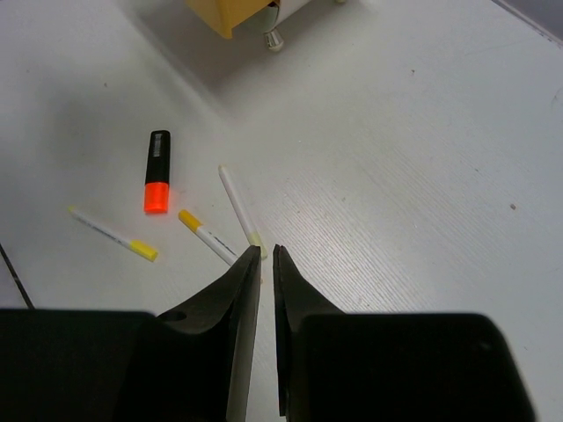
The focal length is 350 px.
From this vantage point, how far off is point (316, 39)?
46.9 centimetres
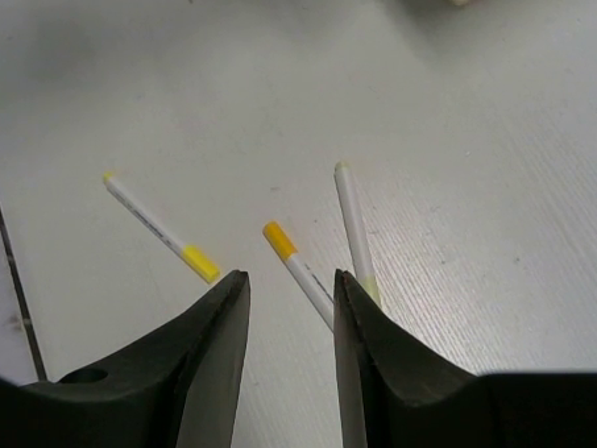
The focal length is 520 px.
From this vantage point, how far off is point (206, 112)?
42.5 centimetres
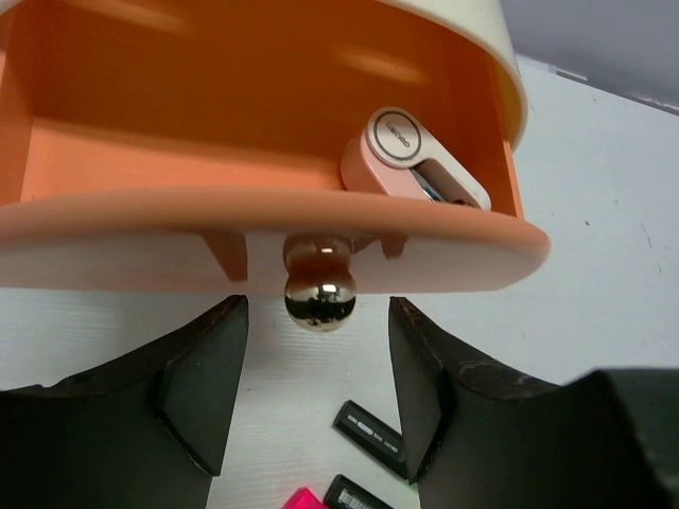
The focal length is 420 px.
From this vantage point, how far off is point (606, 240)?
50.9 centimetres
